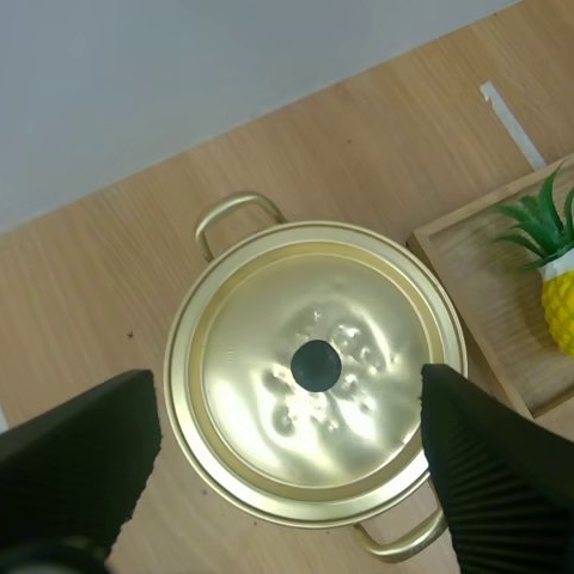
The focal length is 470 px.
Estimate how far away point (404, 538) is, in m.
0.307
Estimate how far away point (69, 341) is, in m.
0.333
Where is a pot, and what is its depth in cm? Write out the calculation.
Pixel: (305, 331)
Endpoints: (274, 522), (368, 230)
Span in pixels = √((368 − 274)² + (522 − 230)²) = 307 px
Real span ≈ 17.1 cm
Depth = focal length × real span / span in pixels = 470 × 17.1 / 307 = 26.2 cm
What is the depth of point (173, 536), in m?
0.306
